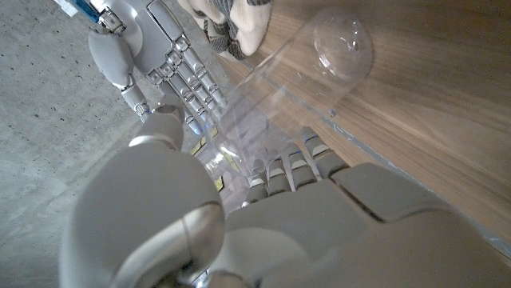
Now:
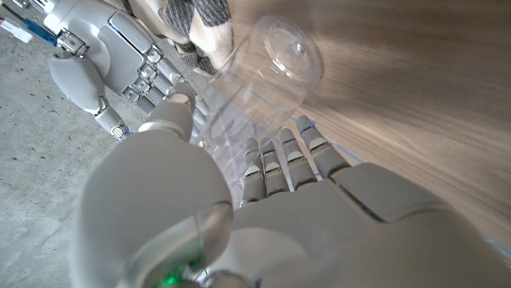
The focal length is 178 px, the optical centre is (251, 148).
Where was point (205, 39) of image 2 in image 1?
[244, 18]
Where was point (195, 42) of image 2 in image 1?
[233, 21]
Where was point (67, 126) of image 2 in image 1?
[89, 93]
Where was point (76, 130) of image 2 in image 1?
[96, 98]
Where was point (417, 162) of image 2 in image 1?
[435, 151]
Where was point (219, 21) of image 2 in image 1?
[262, 1]
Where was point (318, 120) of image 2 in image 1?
[340, 110]
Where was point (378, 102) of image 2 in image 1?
[408, 86]
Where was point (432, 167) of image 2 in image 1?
[449, 156]
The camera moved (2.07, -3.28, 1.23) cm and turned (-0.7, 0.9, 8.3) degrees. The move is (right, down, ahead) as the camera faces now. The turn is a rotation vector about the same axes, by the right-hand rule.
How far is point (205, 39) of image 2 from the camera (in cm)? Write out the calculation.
Same point in image 1: (244, 18)
Lens distortion: small, but non-square pixels can throw off triangulation
Depth ~ 21.4 cm
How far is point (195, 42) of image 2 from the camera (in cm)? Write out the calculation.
Same point in image 1: (233, 21)
Lens distortion: small, but non-square pixels can throw off triangulation
Depth ~ 22.1 cm
